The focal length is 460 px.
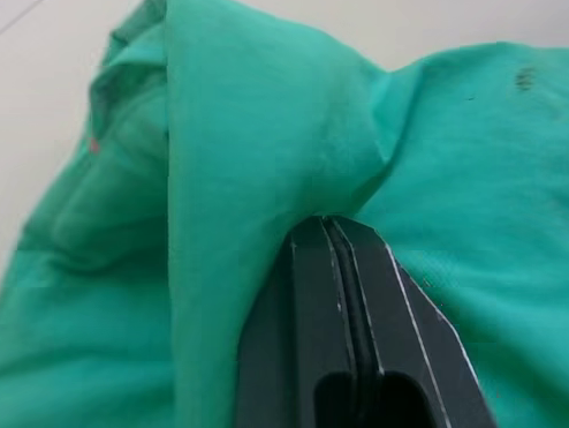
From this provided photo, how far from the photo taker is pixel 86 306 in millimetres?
102

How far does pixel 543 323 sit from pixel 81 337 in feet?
0.296

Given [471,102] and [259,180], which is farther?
[471,102]

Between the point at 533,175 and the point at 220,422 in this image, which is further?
the point at 533,175

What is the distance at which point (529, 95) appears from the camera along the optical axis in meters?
0.111

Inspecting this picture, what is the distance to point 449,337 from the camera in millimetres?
63

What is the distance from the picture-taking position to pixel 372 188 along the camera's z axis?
10.0 cm

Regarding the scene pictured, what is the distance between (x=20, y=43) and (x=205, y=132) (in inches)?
8.10

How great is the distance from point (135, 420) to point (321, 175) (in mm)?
57

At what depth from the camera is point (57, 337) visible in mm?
97

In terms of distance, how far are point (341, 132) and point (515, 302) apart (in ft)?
0.147

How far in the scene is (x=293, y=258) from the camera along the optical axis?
0.067 meters

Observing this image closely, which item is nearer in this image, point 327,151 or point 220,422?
point 220,422

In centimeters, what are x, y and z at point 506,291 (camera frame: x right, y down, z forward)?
(4.1, 1.4, 8.6)

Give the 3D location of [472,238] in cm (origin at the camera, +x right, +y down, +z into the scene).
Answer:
(3.8, 0.5, 9.4)

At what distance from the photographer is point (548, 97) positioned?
0.360 feet

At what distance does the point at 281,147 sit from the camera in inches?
3.07

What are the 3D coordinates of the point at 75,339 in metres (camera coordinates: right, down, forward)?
(-0.045, 0.027, 0.097)

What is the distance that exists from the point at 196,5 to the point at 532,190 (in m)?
0.080

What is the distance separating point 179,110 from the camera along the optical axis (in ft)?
0.242

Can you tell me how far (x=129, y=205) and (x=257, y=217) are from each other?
0.122ft
